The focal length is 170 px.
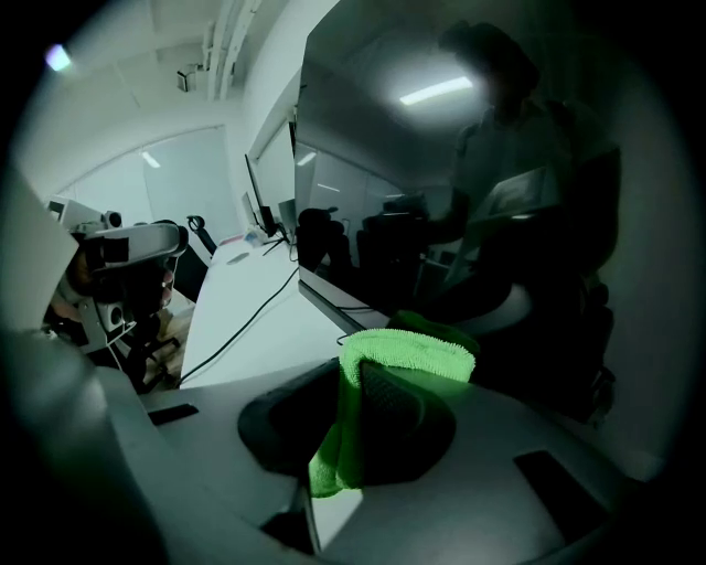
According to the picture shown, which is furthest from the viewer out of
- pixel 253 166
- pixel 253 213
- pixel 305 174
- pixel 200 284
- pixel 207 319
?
pixel 253 166

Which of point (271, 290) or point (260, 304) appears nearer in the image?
point (260, 304)

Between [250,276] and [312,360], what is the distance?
500 mm

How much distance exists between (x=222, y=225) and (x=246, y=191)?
0.601 m

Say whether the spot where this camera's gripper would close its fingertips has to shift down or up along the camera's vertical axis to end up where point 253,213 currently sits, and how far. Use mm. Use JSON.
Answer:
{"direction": "up", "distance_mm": 769}

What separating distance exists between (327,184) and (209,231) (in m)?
2.726

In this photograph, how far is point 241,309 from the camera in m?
0.398

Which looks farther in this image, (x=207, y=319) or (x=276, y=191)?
(x=276, y=191)

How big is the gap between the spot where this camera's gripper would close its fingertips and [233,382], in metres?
0.244

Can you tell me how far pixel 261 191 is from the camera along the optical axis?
2.085m

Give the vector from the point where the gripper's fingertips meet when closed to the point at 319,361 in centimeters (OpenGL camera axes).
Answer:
(-4.7, -7.8, -14.3)

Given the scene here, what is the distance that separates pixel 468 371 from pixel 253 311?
0.445 metres

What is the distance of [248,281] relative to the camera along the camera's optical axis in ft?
1.804

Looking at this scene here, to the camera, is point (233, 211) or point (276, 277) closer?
point (276, 277)

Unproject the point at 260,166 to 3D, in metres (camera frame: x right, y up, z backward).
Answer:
(-1.211, 1.496, -1.792)

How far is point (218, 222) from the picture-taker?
6.350 feet

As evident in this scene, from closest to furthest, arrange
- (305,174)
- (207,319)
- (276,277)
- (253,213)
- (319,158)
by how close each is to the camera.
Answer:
(319,158) → (305,174) → (207,319) → (276,277) → (253,213)

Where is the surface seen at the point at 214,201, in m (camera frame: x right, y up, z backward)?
(-1.913, 1.084, -1.800)

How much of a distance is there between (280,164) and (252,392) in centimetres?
183.4

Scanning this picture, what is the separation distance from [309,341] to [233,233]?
2.604m

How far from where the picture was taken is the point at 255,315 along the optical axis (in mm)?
359

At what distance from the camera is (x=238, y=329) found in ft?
1.078

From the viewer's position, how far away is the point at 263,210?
645 mm

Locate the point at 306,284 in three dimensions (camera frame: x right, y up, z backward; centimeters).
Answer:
(-5.6, -0.5, -19.7)

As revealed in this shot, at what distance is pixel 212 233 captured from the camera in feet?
6.306

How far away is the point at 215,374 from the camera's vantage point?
0.223 metres
